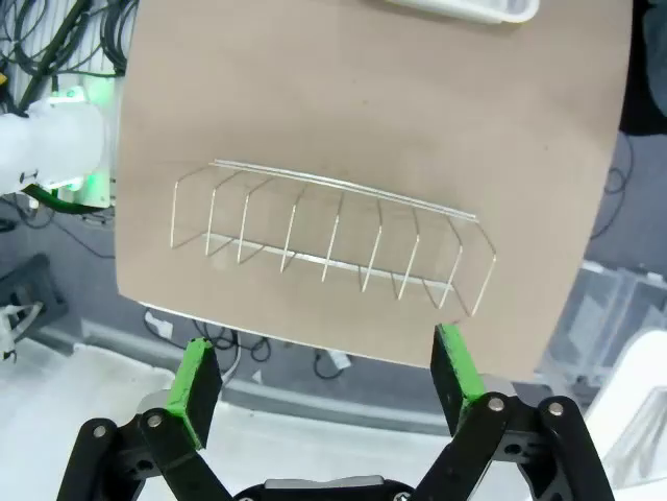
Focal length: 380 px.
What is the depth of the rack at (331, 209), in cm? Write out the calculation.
Physical span ≈ 12.0 cm
Opposite edges: (322, 282), (344, 180)
Apparent span = √((344 - 322)² + (282 - 180)²) = 104 px
Distance = focal length × physical span / apparent span = 380 × 12.0 / 104 = 43.8 cm
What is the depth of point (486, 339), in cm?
43.9
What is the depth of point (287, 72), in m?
0.374
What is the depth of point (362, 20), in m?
0.350
